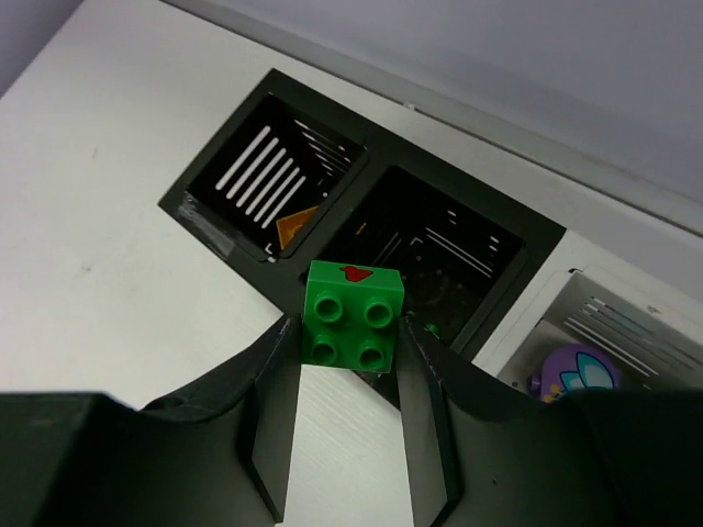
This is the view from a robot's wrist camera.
When you look at this picture and think about how far things are from the camera, which would you say is nearer, the green brick at 353,316 or the white container at 648,313? the green brick
Tell me whether the surface at 221,346 is closer to the camera than the surface at 623,240. no
For this image, is the surface at 307,121 less than 10 cm away from the camera? no
how far between the white container at 648,313 and the green brick at 353,316
[cm] Round it. 12 cm
Which is closer to where the photo was taken from, the surface at 179,360 or the surface at 231,509? the surface at 231,509
Report the depth value at the surface at 231,293. [cm] Round it. 36 cm
